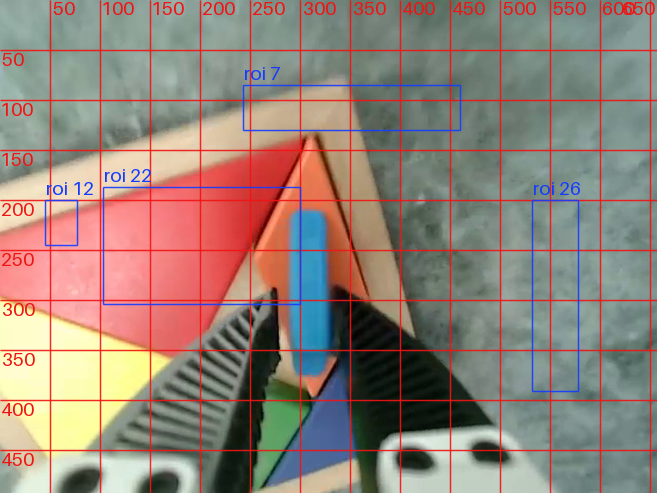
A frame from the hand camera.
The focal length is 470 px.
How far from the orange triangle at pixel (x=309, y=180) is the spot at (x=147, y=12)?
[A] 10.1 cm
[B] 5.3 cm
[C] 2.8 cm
[B] 5.3 cm

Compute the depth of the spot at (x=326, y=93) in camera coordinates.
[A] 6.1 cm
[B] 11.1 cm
[B] 11.1 cm

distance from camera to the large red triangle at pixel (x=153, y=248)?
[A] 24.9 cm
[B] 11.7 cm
[B] 11.7 cm

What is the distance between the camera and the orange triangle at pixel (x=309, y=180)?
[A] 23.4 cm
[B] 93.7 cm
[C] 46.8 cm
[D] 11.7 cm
[D] 11.7 cm

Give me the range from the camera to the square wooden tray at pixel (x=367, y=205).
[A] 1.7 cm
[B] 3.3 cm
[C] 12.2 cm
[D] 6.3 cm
[C] 12.2 cm

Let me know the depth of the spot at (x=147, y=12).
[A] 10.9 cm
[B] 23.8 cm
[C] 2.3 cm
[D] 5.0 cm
[A] 10.9 cm

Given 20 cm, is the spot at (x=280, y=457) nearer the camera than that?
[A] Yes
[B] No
[A] Yes

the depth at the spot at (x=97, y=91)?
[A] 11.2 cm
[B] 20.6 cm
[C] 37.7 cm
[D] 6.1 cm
[A] 11.2 cm

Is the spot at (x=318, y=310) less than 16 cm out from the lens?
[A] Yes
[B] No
[A] Yes

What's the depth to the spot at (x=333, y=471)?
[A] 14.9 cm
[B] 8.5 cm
[A] 14.9 cm

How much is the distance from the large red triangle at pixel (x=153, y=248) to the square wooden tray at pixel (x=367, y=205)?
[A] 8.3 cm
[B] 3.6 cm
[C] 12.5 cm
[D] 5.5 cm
[D] 5.5 cm

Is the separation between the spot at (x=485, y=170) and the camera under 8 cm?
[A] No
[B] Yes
[A] No

